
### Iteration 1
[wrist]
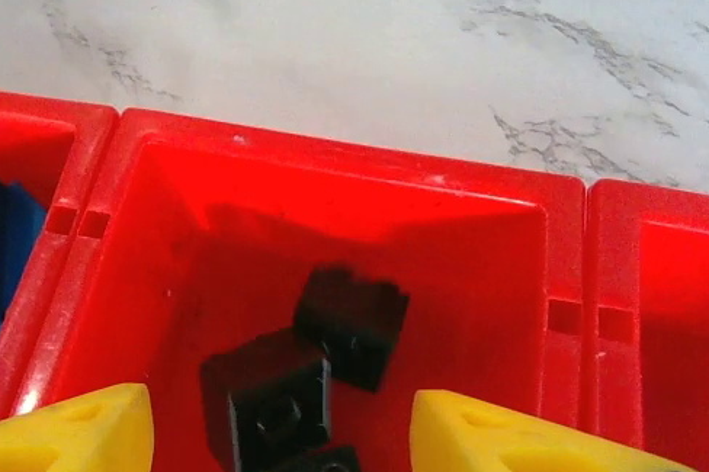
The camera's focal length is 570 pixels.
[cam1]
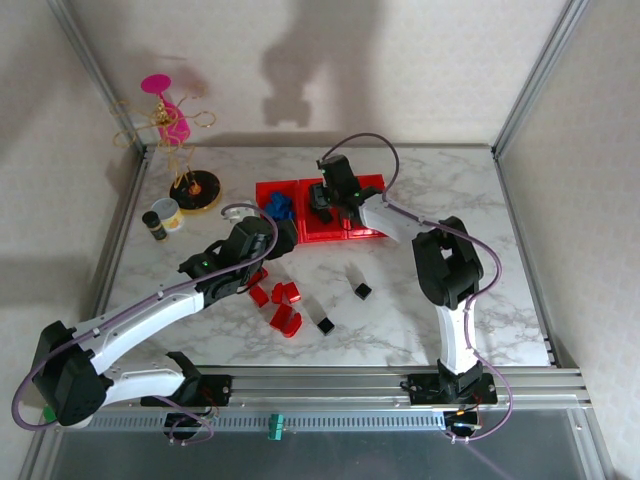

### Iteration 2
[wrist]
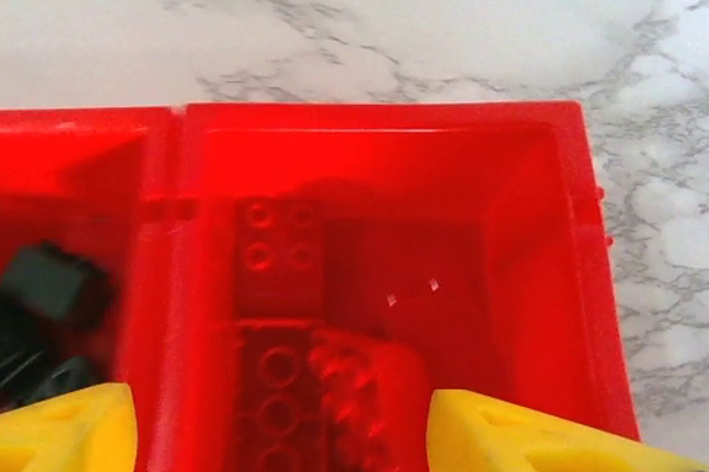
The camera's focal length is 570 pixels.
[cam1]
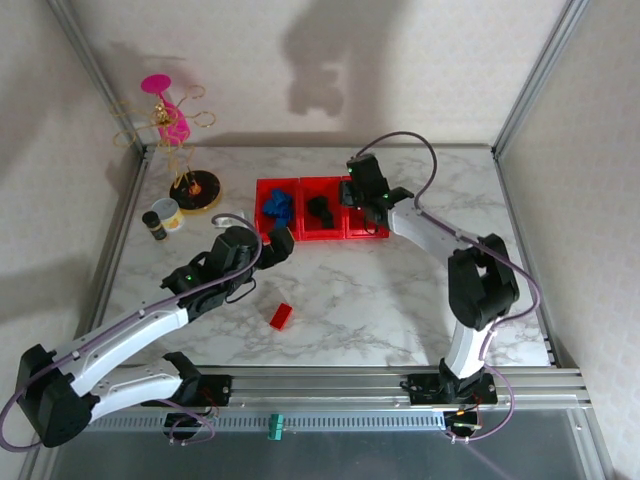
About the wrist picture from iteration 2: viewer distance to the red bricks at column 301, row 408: 7.7 inches
